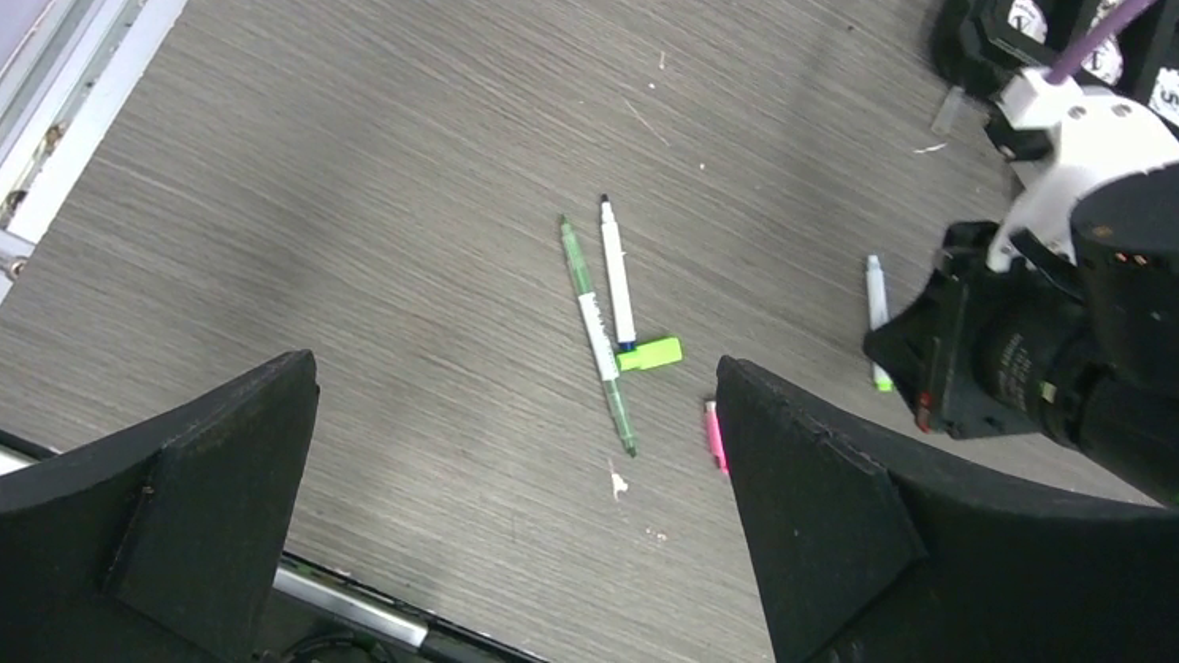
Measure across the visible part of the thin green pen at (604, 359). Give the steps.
Real span: about 13.7 cm
Opposite edges: (561, 218), (634, 456)
Span in pixels = sqrt((634 - 561)^2 + (456 - 218)^2) = 249 px
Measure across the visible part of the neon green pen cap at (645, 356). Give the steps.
Real span: about 3.6 cm
Opposite edges: (618, 363), (681, 347)
Span in pixels = sqrt((681 - 618)^2 + (363 - 347)^2) = 65 px
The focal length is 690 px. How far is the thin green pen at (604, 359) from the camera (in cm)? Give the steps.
Distance = focal length * real span / span in pixels = 690 * 13.7 / 249 = 38.0 cm
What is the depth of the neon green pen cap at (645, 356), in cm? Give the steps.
Distance = focal length * real span / span in pixels = 690 * 3.6 / 65 = 38.2 cm
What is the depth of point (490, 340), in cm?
37.0
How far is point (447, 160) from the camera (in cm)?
37.4
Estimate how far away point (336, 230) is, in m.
0.36
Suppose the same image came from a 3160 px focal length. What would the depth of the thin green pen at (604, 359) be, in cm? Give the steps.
Distance = focal length * real span / span in pixels = 3160 * 13.7 / 249 = 173.9 cm
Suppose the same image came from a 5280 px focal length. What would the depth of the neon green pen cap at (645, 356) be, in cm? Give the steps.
Distance = focal length * real span / span in pixels = 5280 * 3.6 / 65 = 292.4 cm
